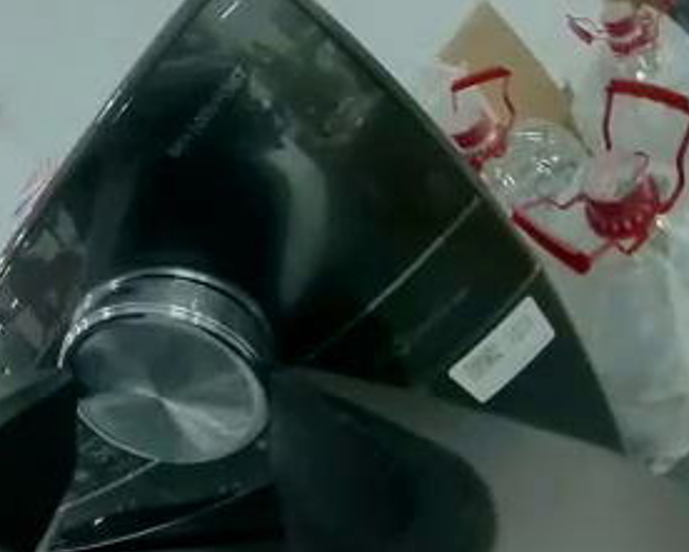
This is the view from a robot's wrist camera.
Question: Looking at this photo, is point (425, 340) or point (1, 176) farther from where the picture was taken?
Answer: Point (1, 176).

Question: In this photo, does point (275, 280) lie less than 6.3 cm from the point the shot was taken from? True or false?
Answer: False.

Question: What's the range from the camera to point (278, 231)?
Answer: Approx. 10.3 cm.

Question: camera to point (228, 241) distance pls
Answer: Approx. 9.9 cm.

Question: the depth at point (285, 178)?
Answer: Approx. 9.8 cm.

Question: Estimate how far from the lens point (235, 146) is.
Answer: Approx. 9.0 cm.

